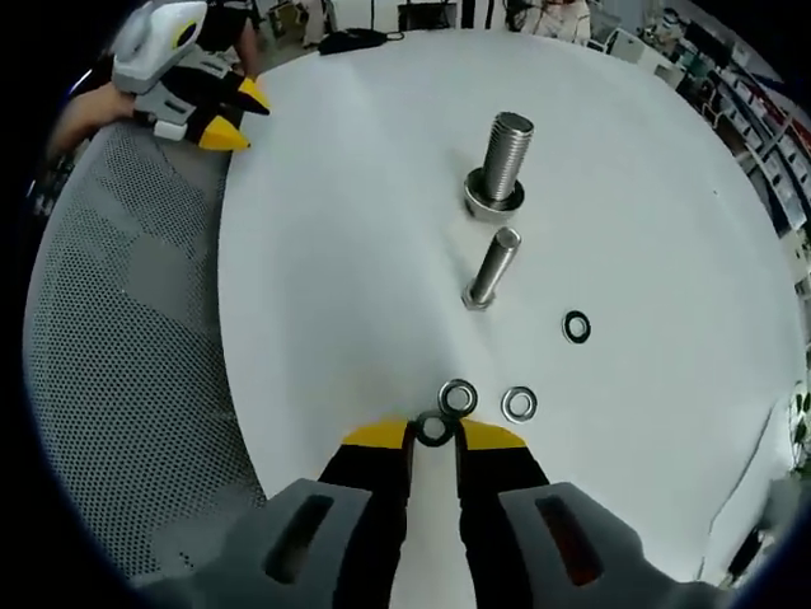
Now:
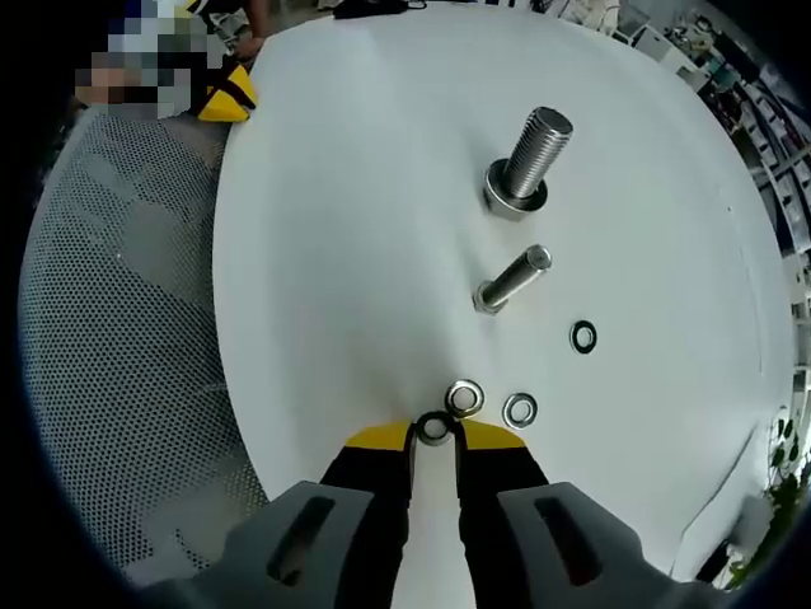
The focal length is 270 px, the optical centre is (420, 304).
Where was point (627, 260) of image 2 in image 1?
[613, 250]
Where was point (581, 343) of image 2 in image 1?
[575, 333]
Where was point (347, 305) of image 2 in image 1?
[343, 313]
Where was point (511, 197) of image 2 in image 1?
[491, 201]
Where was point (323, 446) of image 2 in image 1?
[324, 451]
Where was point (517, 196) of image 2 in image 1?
[497, 199]
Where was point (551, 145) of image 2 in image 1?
[516, 145]
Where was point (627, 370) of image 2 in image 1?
[626, 357]
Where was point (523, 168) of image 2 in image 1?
[495, 171]
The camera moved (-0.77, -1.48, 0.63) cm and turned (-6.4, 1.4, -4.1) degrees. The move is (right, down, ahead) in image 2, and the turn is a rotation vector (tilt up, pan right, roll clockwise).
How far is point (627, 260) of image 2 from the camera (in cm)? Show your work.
Match in image 1: (613, 250)
Lens distortion: too large to triangulate
Estimated depth ≈ 14.4 cm
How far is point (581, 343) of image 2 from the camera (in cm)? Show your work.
Match in image 1: (575, 333)
Lens distortion: too large to triangulate
Estimated depth ≈ 13.3 cm
